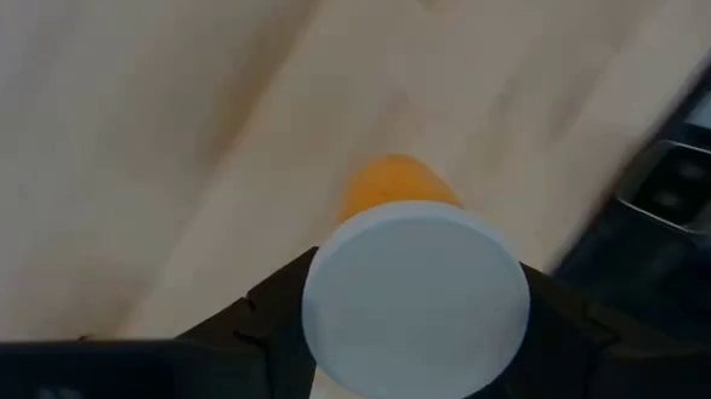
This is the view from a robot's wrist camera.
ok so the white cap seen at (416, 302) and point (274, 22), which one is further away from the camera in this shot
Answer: I'd go with point (274, 22).
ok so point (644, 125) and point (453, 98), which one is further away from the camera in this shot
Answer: I'd go with point (644, 125).
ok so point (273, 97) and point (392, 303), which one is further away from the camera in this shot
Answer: I'd go with point (273, 97).
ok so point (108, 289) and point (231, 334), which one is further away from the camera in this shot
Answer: I'd go with point (108, 289).
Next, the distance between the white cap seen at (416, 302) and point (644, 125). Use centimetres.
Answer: Approximately 22.7 centimetres.
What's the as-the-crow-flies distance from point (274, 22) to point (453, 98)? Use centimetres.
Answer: That's roughly 8.2 centimetres.
